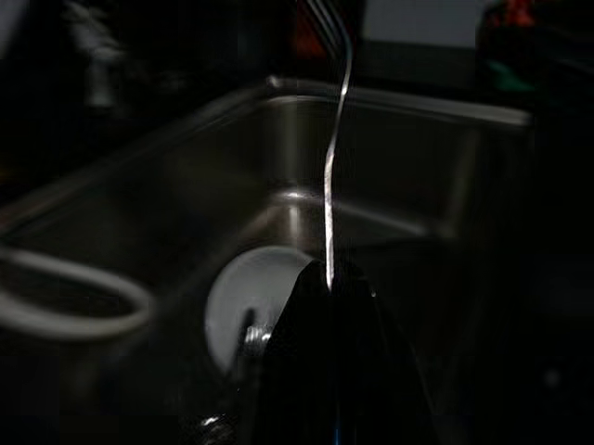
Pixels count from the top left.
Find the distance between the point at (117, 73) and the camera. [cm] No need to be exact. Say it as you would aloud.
Thirty-nine centimetres
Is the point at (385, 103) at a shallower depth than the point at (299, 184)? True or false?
True
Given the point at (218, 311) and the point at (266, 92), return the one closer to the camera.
The point at (218, 311)
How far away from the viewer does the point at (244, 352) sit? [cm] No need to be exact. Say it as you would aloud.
Forty-one centimetres
